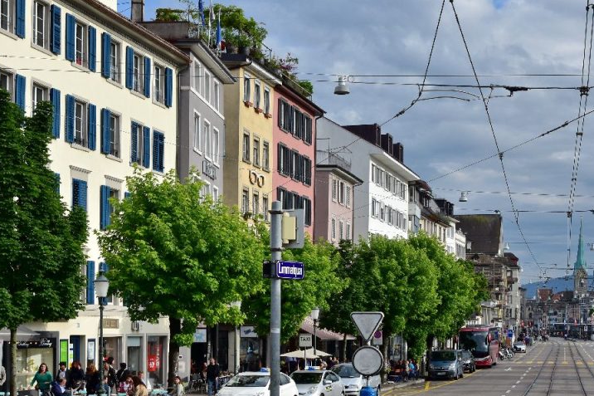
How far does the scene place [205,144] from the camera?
59398mm

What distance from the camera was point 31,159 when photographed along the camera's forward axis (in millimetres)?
29805

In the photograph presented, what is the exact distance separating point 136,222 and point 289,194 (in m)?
34.2

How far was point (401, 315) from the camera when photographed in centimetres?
6879

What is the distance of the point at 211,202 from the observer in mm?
43420

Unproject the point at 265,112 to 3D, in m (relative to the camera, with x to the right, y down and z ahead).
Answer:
(-1.75, -4.81, 71.21)

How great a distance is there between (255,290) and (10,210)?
15.1m

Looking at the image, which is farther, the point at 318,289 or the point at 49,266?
the point at 318,289

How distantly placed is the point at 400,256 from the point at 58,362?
95.8ft

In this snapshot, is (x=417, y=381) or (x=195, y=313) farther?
(x=417, y=381)

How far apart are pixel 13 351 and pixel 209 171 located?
1204 inches

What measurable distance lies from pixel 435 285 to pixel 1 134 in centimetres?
4692

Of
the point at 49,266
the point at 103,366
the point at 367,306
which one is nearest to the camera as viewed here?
the point at 49,266

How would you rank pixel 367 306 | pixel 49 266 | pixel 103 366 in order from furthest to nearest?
pixel 367 306 → pixel 103 366 → pixel 49 266

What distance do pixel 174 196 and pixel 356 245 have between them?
3099cm

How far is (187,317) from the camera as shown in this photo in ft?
133

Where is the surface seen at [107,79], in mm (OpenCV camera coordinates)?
(-7228, -4521, 48261)

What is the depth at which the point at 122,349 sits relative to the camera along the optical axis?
5013 cm

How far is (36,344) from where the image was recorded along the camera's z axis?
41.9 meters

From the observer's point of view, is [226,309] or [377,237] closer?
[226,309]

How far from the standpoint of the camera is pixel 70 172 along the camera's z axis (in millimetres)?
45047

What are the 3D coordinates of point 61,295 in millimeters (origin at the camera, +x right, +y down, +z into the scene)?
(-5689, 2348, 30490)

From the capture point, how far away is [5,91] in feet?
96.5
